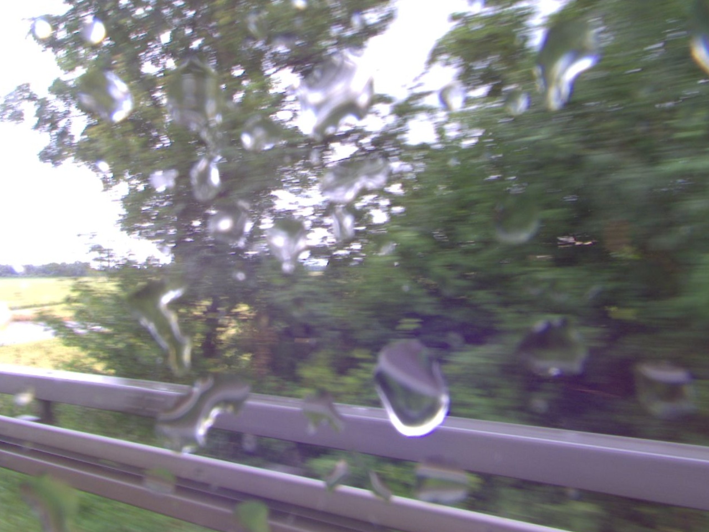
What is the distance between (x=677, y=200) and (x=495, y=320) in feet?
5.30

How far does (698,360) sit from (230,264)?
393 centimetres

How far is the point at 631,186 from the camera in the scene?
3.91 m

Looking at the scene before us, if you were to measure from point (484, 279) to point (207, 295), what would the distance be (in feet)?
9.09

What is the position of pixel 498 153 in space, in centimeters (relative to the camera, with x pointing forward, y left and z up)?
(549, -137, 103)

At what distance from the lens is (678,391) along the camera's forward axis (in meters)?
3.99

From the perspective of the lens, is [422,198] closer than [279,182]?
No

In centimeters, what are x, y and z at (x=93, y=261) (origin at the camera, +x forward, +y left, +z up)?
(477, 239, 4)

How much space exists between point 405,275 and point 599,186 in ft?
5.18

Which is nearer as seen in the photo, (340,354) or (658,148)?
(658,148)

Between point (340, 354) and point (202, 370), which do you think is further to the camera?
point (202, 370)

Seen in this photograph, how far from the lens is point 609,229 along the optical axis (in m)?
4.13

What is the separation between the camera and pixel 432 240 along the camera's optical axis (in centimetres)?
590

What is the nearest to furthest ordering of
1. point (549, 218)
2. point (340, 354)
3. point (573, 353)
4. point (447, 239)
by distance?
point (573, 353) → point (549, 218) → point (340, 354) → point (447, 239)

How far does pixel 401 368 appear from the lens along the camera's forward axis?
460 centimetres

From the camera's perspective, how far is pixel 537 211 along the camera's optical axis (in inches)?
181

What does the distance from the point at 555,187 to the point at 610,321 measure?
1.19 meters

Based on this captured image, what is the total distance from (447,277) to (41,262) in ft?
12.4

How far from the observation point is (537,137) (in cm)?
463

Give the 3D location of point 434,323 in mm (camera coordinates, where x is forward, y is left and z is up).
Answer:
(5329, -753, -533)

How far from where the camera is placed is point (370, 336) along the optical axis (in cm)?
473

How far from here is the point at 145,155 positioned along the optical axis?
5.72 metres

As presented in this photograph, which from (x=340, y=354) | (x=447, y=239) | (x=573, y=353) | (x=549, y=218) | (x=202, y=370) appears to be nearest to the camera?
(x=573, y=353)
